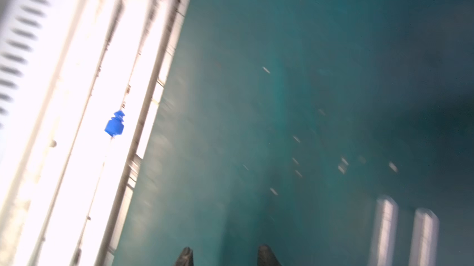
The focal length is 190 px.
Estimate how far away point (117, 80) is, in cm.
17.6
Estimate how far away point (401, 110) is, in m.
0.220
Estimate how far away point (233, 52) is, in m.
0.196
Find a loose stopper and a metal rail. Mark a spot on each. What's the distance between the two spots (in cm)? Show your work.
Loose stopper: pixel (115, 124), depth ≈ 17.0 cm
Metal rail: pixel (68, 170), depth ≈ 16.2 cm
Difference in the image plane ≈ 5.2 cm
Depth difference = 17.0 - 16.2 = 0.8 cm
Total distance = sqrt(difference in the image plane^2 + depth difference^2) = sqrt(5.2^2 + 0.8^2) = 5.3 cm
